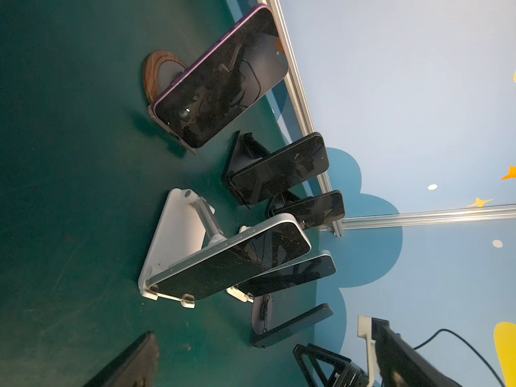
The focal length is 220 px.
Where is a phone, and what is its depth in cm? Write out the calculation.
Pixel: (242, 66)
Endpoints: (170, 132), (278, 33)
Size in the image = √((278 - 170)² + (132 - 33)²) = 147 px
Real size ≈ 14.2 cm
Depth = focal length × real size / size in the image = 220 × 14.2 / 147 = 21.3 cm
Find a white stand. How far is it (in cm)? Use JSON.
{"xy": [188, 221], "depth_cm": 25.2}
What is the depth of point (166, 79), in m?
0.243
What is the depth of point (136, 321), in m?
0.200
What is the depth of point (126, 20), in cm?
21.1
